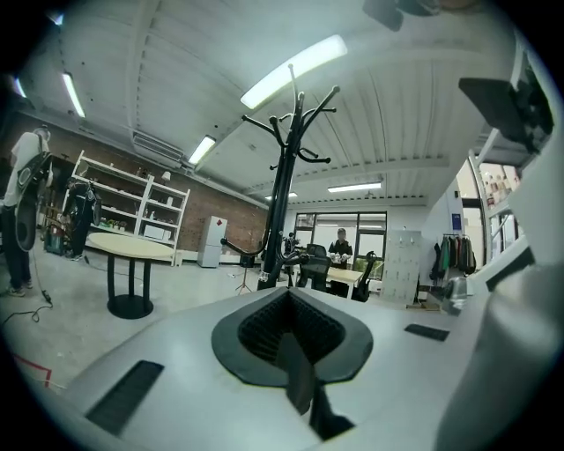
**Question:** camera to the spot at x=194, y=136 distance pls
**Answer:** About 2.14 m

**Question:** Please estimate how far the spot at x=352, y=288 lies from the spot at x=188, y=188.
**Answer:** About 4.52 m

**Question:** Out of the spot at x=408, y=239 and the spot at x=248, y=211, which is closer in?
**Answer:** The spot at x=408, y=239

